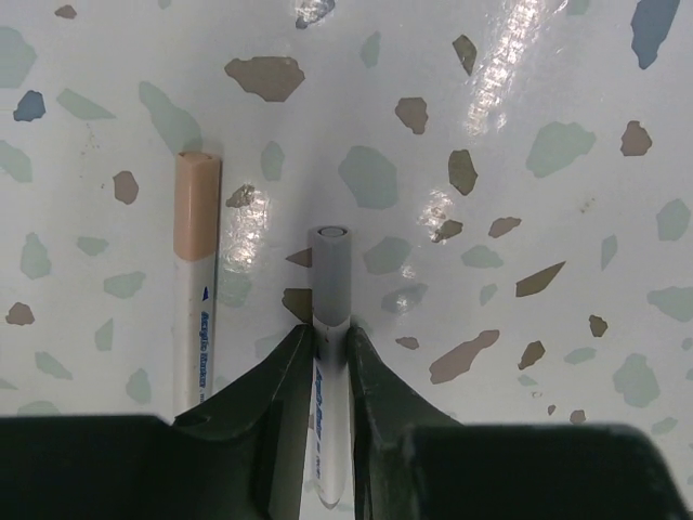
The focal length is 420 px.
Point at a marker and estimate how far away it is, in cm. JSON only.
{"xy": [198, 170], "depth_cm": 12.0}
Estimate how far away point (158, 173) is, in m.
0.127
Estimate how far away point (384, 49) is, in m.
0.113
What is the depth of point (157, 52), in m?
0.113
